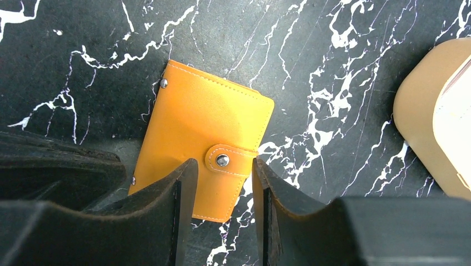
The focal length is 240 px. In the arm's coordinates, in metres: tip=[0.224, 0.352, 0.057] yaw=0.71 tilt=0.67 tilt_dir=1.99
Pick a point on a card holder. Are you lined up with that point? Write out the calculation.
Card holder: at (211, 113)
Where the gripper would land, going straight down: (218, 154)
Offset right in the image ≈ -0.004 m
Offset up in the image ≈ 0.028 m
Image right, in the arm's axes = (cos(yaw), sin(yaw)) = (cos(0.71), sin(0.71)) = (0.758, 0.652)
Image up, in the arm's axes = (-sin(yaw), cos(yaw)) = (-0.652, 0.758)
Move = offset right · image right + offset up · image up = -0.004 · (0.758, 0.652) + 0.028 · (-0.652, 0.758) = (-0.021, 0.019) m
New position = tip + move = (0.224, 0.352) + (-0.021, 0.019) = (0.203, 0.371) m
Distance to move = √((-0.021)² + 0.019²) = 0.028 m
Lined up (within 0.02 m)? 0.028 ≥ 0.02, so no
